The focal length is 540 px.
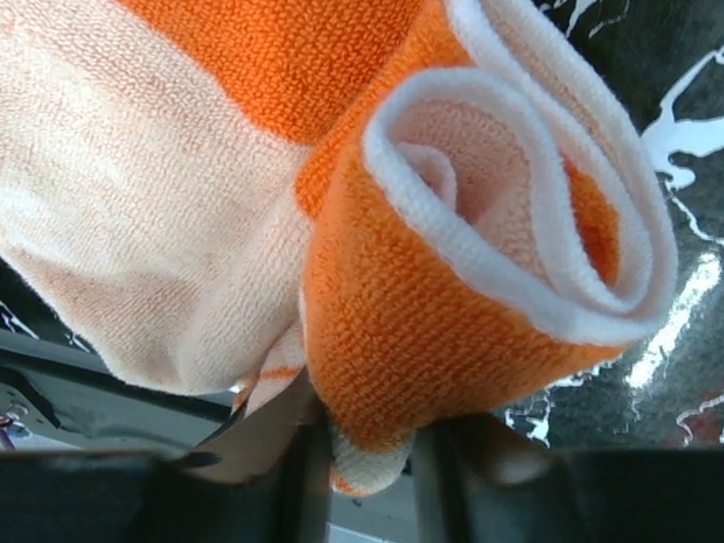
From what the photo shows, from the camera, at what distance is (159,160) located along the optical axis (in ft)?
0.455

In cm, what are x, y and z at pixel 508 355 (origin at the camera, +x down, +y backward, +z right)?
(1.4, -8.8, 2.5)

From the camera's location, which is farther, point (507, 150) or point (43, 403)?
point (43, 403)

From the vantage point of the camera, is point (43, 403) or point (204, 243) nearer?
point (204, 243)

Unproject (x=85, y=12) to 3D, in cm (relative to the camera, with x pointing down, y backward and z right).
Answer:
(-5.7, -12.0, -6.1)

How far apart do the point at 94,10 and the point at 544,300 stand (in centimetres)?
11.2

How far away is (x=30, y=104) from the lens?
0.139 m

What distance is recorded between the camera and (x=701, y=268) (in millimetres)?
140

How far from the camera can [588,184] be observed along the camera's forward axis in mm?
95

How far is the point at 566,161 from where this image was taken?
0.314 feet

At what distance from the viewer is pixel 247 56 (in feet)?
0.386

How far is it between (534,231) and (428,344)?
0.027 meters

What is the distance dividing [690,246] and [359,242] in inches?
3.86

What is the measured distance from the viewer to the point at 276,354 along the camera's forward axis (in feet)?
0.564

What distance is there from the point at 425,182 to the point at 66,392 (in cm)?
34.3

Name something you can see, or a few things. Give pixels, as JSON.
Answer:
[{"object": "roll", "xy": [482, 227]}]

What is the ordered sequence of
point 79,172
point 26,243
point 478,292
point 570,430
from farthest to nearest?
point 570,430 > point 26,243 > point 79,172 > point 478,292

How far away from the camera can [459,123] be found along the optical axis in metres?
0.096
